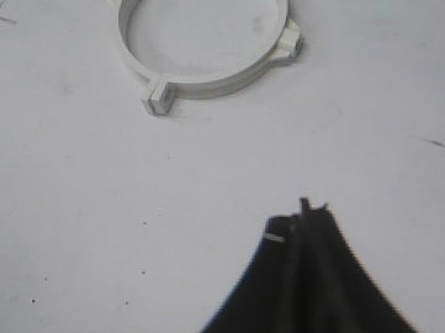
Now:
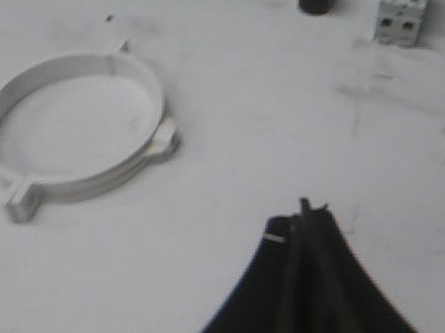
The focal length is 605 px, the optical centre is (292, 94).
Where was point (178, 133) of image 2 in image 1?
[302, 37]
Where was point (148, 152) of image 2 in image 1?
[274, 56]
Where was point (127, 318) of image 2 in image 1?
[257, 219]
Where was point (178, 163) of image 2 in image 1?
[303, 67]
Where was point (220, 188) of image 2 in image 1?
[343, 97]
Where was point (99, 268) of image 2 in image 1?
[230, 168]
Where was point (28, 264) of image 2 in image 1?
[166, 159]
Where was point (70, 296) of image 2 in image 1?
[206, 193]
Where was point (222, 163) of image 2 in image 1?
[345, 71]
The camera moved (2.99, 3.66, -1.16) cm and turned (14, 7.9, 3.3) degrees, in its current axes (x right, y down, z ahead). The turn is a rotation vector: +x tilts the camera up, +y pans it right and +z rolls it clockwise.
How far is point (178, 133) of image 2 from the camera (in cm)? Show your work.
Match in image 1: (302, 37)
Lens distortion: small
Corrected for the turn = (302, 37) rotated by (-14, -7.9, -3.3) degrees = (219, 188)
Shift in y = 188 - 133 = 55 px
Pixels from centre = 188 - 94 = 94 px
Depth = (focal length * move down - pixels from centre * move ahead) / shift = (605 * 3.66 - 94 * (-1.16)) / 55 = (2214.3 - (-109.04)) / 55 = 2323.34 / 55 = 42.2 cm
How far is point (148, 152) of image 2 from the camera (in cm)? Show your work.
Match in image 1: (274, 56)
Lens distortion: small
Corrected for the turn = (274, 56) rotated by (-14, -7.9, -3.3) degrees = (190, 209)
Shift in y = 209 - 152 = 57 px
Pixels from centre = 209 - 94 = 115 px
Depth = (focal length * move down - pixels from centre * move ahead) / shift = (605 * 3.66 - 115 * (-1.16)) / 57 = (2214.3 - (-133.4)) / 57 = 2347.7 / 57 = 41.2 cm
